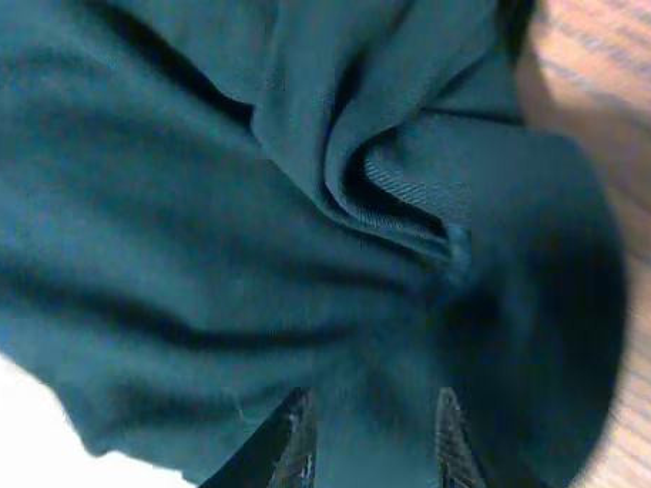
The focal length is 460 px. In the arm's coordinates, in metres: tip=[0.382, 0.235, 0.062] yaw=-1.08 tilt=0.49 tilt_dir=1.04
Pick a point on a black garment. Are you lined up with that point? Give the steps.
Black garment: at (255, 211)
Where the gripper would land: (425, 355)
Error right in the picture ≈ -0.063 m
Error up in the picture ≈ 0.048 m
Picture right, in the arm's axes = (cos(yaw), sin(yaw)) = (cos(-1.08), sin(-1.08)) = (0.471, -0.882)
Picture up, in the arm's axes = (-sin(yaw), cos(yaw)) = (0.882, 0.471)
Move = error right · picture right + error up · picture up = -0.063 · (0.471, -0.882) + 0.048 · (0.882, 0.471) = (0.013, 0.078) m
New position = tip + move = (0.382, 0.235) + (0.013, 0.078) = (0.395, 0.313) m
Distance to move = √(0.013² + 0.078²) = 0.079 m
Lined up (within 0.02 m)? 0.079 ≥ 0.02, so no
